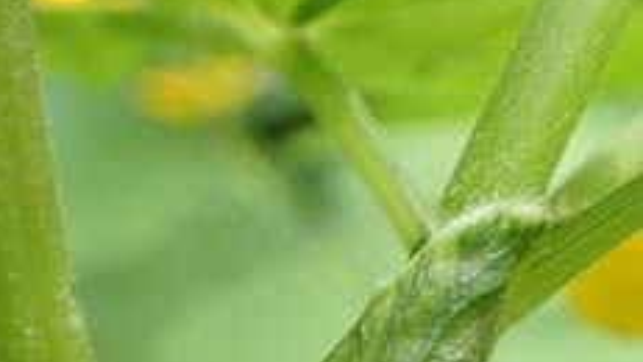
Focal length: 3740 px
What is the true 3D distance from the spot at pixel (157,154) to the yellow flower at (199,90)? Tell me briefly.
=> It comes to 0.4 in.
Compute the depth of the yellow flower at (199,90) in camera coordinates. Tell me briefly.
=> Somewhere near 18.7 in.
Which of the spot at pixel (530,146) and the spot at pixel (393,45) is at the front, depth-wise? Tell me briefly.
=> The spot at pixel (530,146), by the look of it.
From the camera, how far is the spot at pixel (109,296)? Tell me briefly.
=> I'd estimate 17.0 in.
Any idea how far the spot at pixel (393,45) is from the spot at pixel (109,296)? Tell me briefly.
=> ~7.4 in
